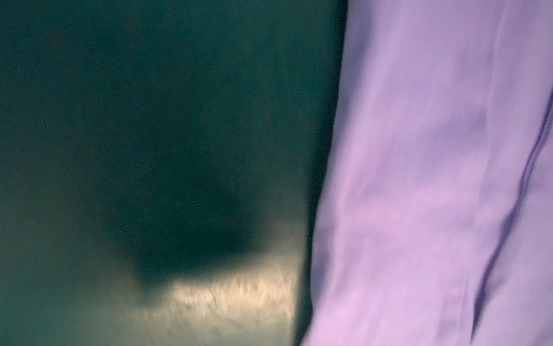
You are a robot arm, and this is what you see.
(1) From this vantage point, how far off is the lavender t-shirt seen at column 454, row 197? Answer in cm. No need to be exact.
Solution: About 16 centimeters
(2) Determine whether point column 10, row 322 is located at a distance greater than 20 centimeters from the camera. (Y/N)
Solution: N
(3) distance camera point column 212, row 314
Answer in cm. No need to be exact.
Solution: About 13 centimeters
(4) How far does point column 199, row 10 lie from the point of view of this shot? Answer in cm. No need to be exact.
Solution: About 11 centimeters
